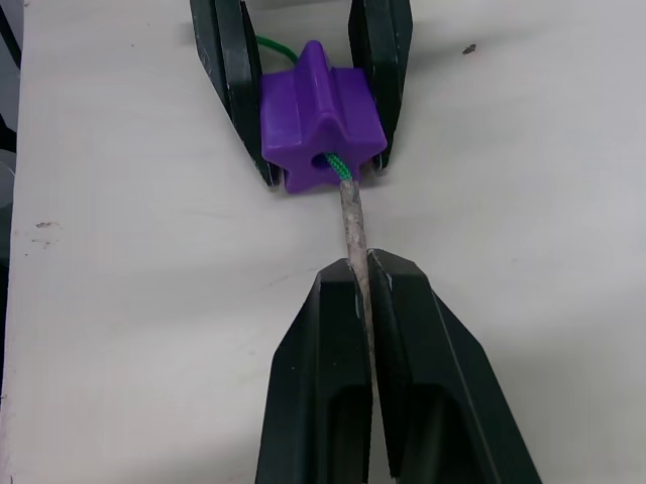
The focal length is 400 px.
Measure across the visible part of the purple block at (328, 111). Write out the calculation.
Physical span ~ 3.6 cm
Opposite edges: (261, 134), (371, 97)
Span in the image = sqrt((371 - 261)**2 + (134 - 97)**2) = 116 px
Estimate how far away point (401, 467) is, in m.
0.067
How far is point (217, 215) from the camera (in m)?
0.123
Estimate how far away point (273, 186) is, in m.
0.125
